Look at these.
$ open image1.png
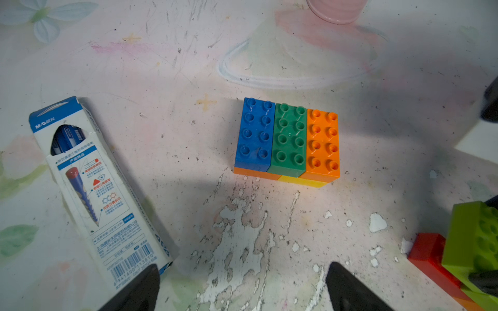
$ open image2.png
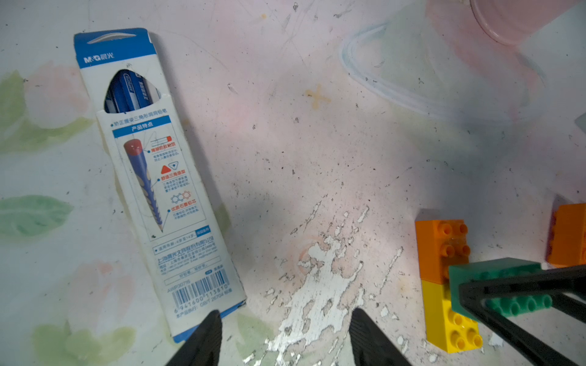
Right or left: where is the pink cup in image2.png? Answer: right
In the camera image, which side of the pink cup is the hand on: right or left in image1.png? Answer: left
